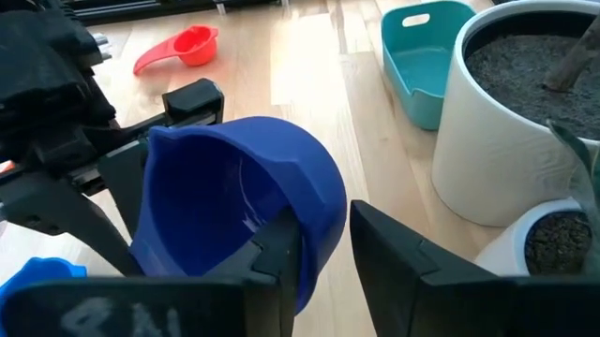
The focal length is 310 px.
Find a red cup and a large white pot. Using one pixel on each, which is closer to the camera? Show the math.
Red cup: at (180, 49), depth ≈ 43.6 cm
Large white pot: at (511, 132), depth ≈ 17.1 cm
Comparison: 17.1 < 43.6
Closer: large white pot
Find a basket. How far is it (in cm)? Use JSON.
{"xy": [422, 60], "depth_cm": 40.0}
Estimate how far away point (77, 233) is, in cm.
16.2
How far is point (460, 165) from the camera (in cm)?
23.1
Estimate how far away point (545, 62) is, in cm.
20.8
